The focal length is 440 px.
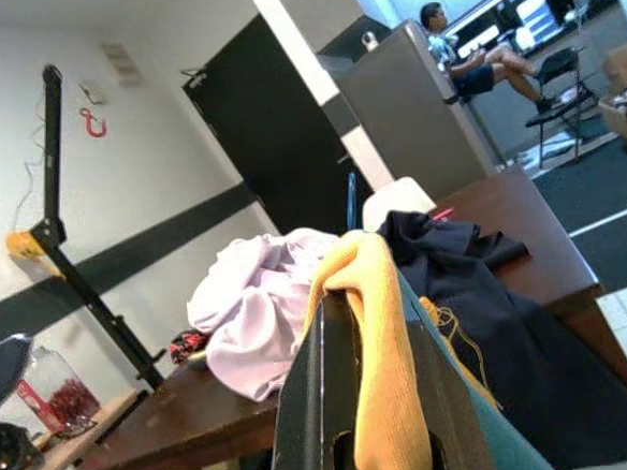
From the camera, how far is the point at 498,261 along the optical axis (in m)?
0.608

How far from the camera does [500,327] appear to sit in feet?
1.535

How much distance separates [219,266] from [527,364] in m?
0.567

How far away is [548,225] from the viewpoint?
26.77 inches

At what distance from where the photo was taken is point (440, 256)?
0.615 metres

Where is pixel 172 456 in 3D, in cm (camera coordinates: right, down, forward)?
(-24.2, 38.0, 74.7)

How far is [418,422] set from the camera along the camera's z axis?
6.4 cm

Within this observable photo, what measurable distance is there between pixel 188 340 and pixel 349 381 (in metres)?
0.817

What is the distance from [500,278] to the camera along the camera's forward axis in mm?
579

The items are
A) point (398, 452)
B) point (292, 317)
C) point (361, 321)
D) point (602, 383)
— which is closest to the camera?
point (398, 452)

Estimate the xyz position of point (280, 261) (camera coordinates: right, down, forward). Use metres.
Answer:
(-0.062, 0.049, 0.823)

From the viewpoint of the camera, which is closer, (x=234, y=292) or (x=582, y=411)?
(x=582, y=411)

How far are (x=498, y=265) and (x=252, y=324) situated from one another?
0.397 metres

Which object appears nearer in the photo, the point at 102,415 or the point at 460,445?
the point at 460,445

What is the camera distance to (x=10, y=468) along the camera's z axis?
125.8 cm

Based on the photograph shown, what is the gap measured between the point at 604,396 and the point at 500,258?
22.2 cm

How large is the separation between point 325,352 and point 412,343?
1.6 cm

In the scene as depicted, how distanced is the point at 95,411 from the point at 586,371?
147.7 centimetres

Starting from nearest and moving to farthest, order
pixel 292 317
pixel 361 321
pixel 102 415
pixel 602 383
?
1. pixel 361 321
2. pixel 602 383
3. pixel 292 317
4. pixel 102 415

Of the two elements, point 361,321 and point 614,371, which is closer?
point 361,321

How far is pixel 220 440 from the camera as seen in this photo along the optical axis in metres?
0.688

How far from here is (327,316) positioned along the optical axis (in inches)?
3.50

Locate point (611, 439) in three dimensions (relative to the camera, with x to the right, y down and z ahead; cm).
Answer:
(31.4, 21.6, 44.8)
